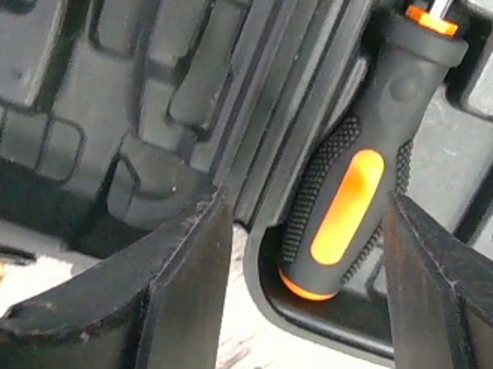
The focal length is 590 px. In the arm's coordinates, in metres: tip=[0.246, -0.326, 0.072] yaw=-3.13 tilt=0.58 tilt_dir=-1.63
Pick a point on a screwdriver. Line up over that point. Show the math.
Screwdriver: pixel (358, 167)
Spot straight below the gripper: (302, 169)
Gap right in the picture ≈ 0.015 m
Gap up in the picture ≈ 0.002 m
Picture right, in the arm's axes = (cos(yaw), sin(yaw)) = (cos(-3.13), sin(-3.13)) = (-1.000, -0.012)
Picture up, in the arm's axes = (-sin(yaw), cos(yaw)) = (0.012, -1.000)
Move = gap right × picture right + gap up × picture up = 0.015 × (-1.000, -0.012) + 0.002 × (0.012, -1.000) = (-0.015, -0.002) m
Target = tip + move = (0.246, -0.326) + (-0.015, -0.002) = (0.231, -0.328) m
Length of the move = √((-0.015)² + (-0.002)²) = 0.015 m
Lined up before moving (within 0.02 m)? 0.015 < 0.02, so yes
